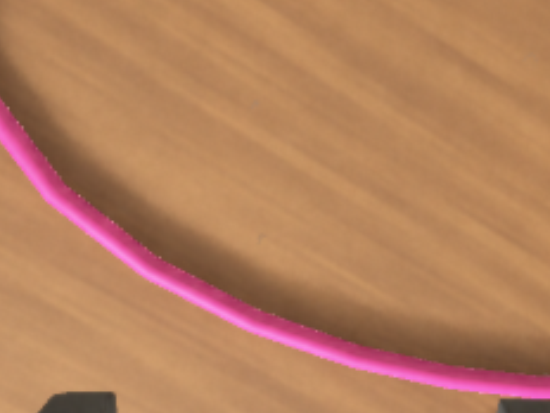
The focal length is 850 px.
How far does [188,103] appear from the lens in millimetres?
199

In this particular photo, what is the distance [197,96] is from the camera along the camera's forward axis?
19.9 cm

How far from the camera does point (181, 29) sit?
19.6 cm

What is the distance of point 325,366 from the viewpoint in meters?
0.213
